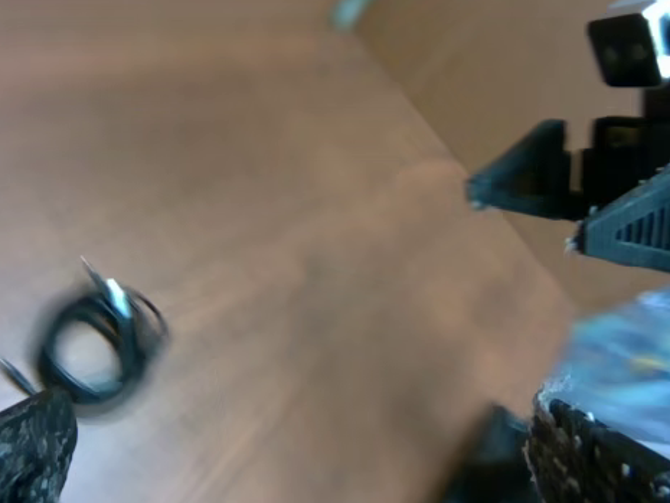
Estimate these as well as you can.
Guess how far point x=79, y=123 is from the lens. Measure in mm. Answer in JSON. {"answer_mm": 536}
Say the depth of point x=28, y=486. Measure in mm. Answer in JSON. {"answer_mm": 79}
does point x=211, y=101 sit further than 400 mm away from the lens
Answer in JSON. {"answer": true}
